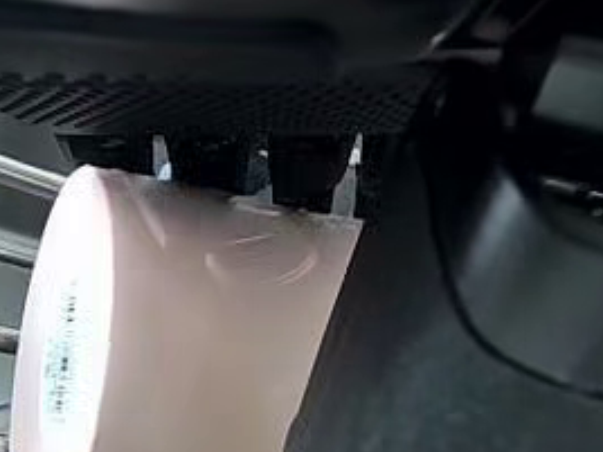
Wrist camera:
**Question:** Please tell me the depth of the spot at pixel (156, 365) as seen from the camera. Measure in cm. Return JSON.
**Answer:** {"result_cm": 9.6}

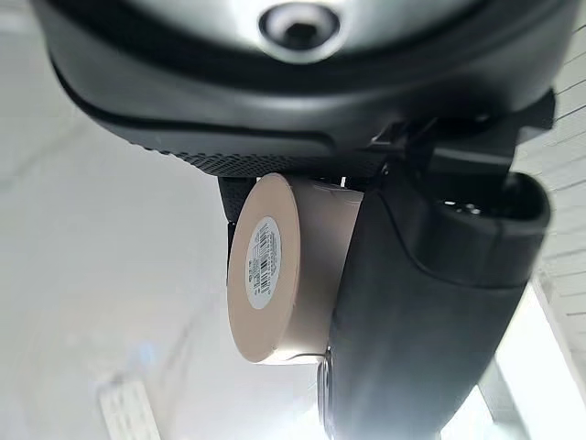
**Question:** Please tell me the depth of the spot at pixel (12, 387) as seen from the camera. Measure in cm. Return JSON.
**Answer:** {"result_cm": 40.6}

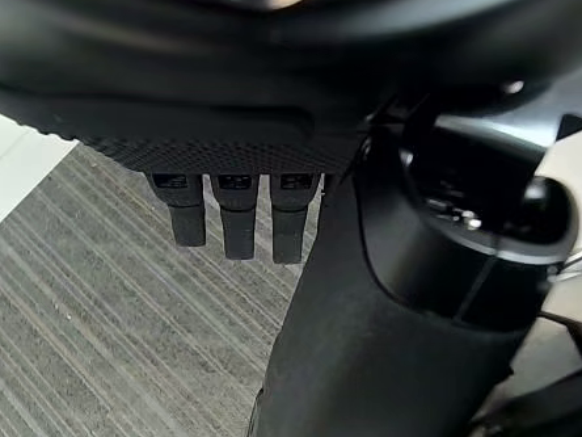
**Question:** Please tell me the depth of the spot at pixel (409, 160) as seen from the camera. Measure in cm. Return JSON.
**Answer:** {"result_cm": 5.9}

